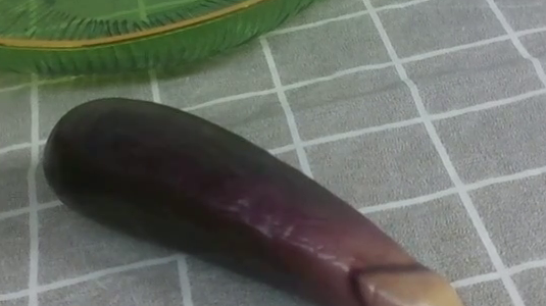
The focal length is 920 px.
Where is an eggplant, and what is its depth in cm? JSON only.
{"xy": [150, 169], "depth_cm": 28.1}
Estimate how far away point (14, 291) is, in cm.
29.8
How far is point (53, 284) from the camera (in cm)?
29.8
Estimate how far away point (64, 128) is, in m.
0.306
